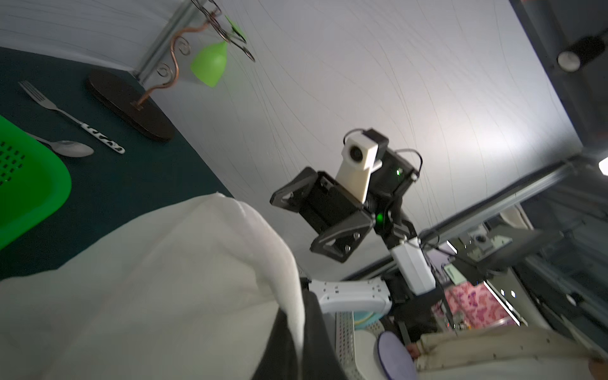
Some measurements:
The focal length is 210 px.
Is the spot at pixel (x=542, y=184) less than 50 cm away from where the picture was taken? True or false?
false
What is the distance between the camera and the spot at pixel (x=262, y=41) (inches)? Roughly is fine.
26
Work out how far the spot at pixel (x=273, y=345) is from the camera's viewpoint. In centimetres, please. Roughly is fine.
7
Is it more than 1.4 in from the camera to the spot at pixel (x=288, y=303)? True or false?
true
